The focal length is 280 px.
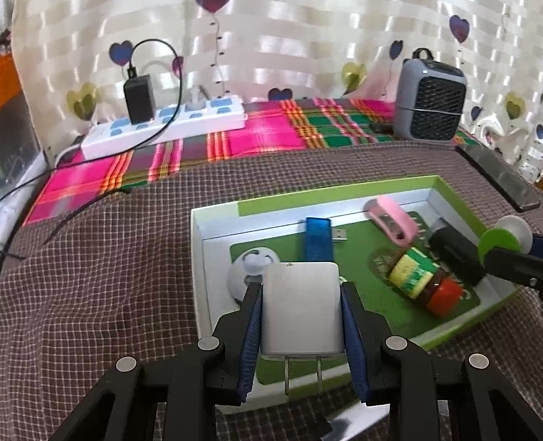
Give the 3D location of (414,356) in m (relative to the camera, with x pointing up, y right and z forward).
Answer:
(-0.039, 0.040, 0.064)

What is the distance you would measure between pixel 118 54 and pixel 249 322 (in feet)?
1.558

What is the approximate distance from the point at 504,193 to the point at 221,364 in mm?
399

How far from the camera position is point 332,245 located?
20.6cm

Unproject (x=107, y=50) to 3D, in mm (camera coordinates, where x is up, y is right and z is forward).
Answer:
(275, -280, 335)

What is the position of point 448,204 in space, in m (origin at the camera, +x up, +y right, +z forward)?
(0.016, 0.174, 0.235)

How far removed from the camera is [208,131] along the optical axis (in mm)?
375

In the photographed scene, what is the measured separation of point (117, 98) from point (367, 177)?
433 mm

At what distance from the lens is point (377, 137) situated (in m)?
0.381

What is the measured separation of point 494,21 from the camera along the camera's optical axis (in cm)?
32.9

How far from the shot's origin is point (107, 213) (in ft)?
0.744

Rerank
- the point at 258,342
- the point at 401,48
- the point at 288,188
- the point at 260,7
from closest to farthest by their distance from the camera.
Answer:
the point at 258,342 → the point at 288,188 → the point at 260,7 → the point at 401,48

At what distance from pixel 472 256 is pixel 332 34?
410mm

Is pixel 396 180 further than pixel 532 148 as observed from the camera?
No

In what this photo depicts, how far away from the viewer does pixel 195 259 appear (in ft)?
0.600

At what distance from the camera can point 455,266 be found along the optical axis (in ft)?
0.630

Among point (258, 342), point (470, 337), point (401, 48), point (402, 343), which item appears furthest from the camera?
point (401, 48)

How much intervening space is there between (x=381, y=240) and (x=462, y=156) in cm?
26.4

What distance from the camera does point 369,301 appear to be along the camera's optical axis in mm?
186

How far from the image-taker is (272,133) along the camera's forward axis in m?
0.375

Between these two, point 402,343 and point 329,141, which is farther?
point 329,141

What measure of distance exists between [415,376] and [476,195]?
325mm

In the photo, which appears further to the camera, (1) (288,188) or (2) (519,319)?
(1) (288,188)
